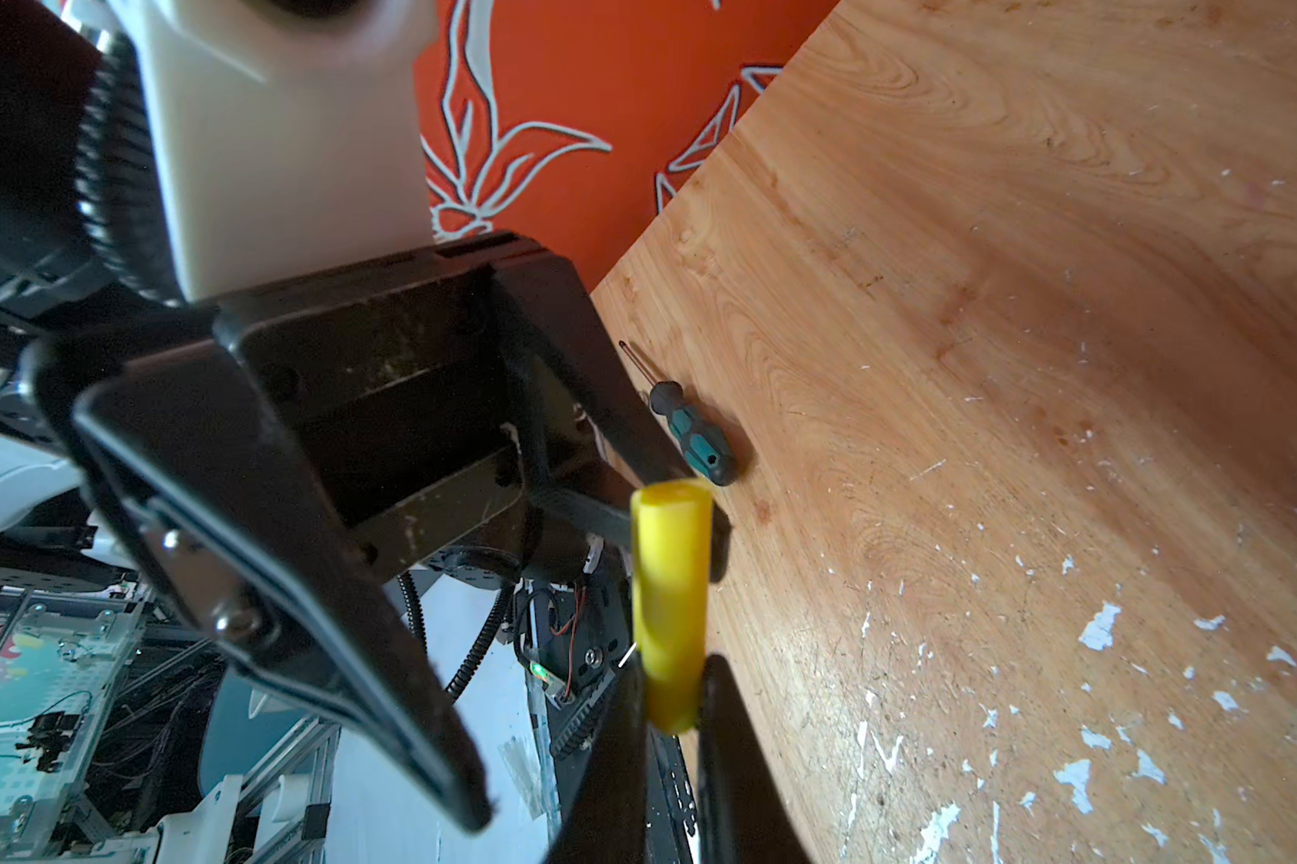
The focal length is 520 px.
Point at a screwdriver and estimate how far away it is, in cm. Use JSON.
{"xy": [699, 436], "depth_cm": 36.4}
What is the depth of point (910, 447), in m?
0.29
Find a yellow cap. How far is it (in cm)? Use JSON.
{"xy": [668, 506], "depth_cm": 7.7}
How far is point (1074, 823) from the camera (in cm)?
20.0
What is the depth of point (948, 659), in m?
0.25
